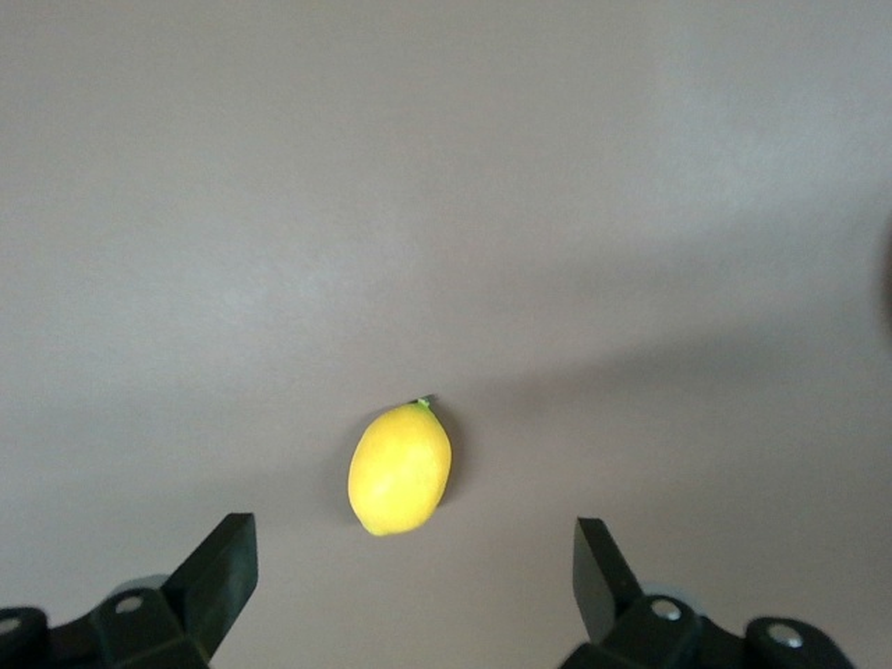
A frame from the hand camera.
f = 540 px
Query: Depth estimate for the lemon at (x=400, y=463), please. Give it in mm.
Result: ~325 millimeters
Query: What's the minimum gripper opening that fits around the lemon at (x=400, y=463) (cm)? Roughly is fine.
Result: ~7 centimeters
